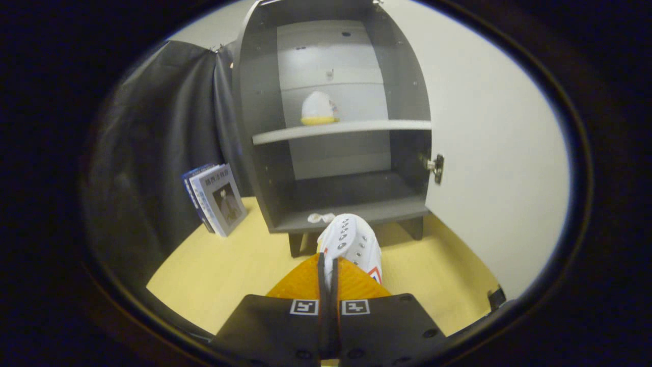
Q1. Length of the straight line joining the small metal hinge at x=436, y=168 and the yellow floor at x=218, y=270? Report lengths in mm. A rough figure will do.
A1. 599

Q2. The little white scrap at x=315, y=218 and the yellow sole at x=319, y=121: distance? Report lengths in mm. A rough figure will do.
A2. 213

Q3. Find the distance between the yellow sole at x=319, y=121 and the camera. Report lengths in mm. A rough figure will do.
A3. 265

